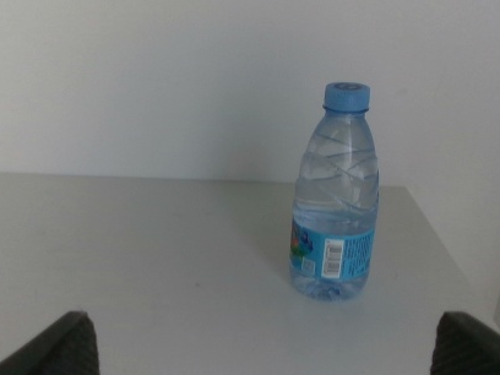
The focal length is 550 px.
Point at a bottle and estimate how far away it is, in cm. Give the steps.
Position in the image: (335, 200)
Opposite edges: (324, 299), (350, 83)
Apparent span = √((350 − 324)² + (299 − 83)²) = 218 px
True span ≈ 16.9 cm
Distance = focal length × true span ÷ apparent span = 550 × 16.9 ÷ 218 = 42.6 cm
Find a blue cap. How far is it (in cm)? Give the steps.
Position in the image: (346, 96)
Opposite edges: (325, 97), (369, 97)
Apparent span = 369 − 325 = 44 px
True span ≈ 3.1 cm
Distance = focal length × true span ÷ apparent span = 550 × 3.1 ÷ 44 = 38.8 cm
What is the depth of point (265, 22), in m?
0.581
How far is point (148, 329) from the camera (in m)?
0.411
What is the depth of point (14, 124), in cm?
62.9
